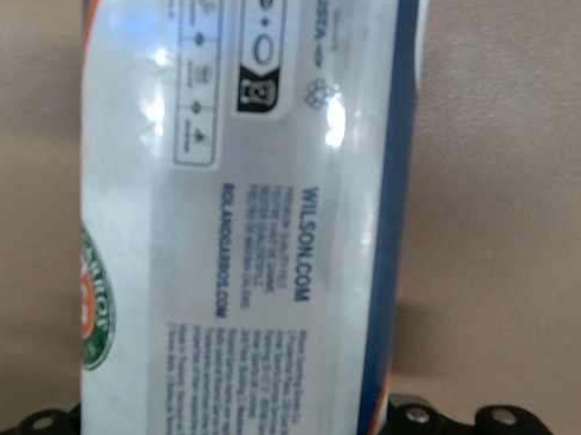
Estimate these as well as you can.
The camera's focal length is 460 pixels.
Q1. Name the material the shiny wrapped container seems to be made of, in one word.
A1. Plastic

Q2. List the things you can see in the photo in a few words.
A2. Labelled container, tan surface, black gripper tips

Q3. Can you tell how much farther the camera is from point [574, 370] than from point [245, 333] (cm)? No need to be exact.
A3. 8

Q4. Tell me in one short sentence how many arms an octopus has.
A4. An octopus has eight arms.

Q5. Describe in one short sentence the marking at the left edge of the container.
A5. It is a round green logo with an orange center.

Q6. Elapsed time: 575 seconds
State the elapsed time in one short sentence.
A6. The elapsed time is 575 seconds.

Q7. What depth would a depth sensor at the camera report for the can near [245, 205] (cm)? No need to be exact.
A7. 8

